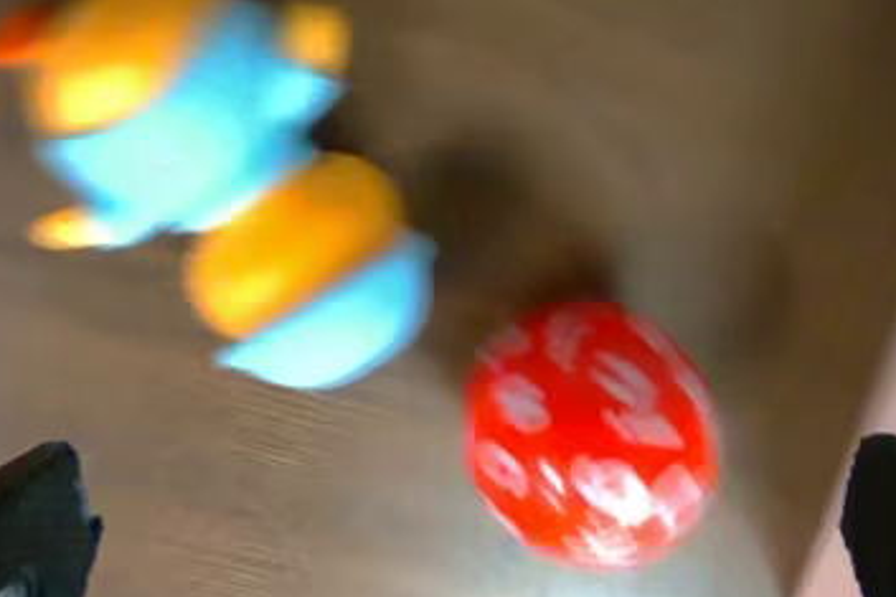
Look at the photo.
What's the distance between the gripper's fingertips and the red ball?
[a] 0.06m [b] 0.10m
Answer:
b
